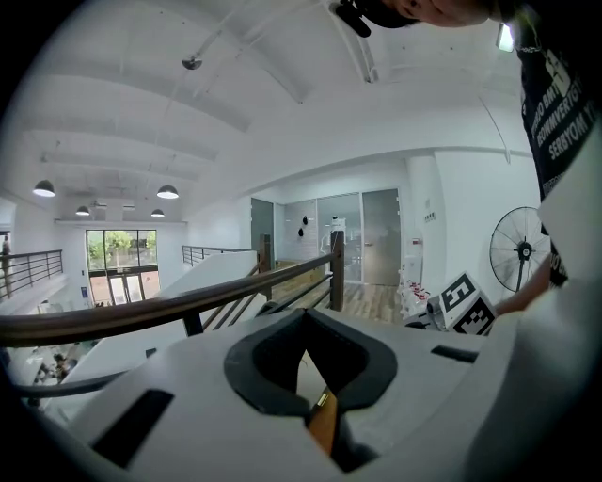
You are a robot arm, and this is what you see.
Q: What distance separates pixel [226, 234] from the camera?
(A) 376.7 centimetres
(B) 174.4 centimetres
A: (A)
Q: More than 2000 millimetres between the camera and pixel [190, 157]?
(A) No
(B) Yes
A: (B)
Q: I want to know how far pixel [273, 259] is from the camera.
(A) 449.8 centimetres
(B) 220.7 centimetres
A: (A)
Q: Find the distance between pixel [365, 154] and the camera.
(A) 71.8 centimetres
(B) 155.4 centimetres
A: (B)
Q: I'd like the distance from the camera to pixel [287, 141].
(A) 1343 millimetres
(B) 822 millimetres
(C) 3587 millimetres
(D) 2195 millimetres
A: (D)
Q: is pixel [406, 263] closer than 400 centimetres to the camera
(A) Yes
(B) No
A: (A)
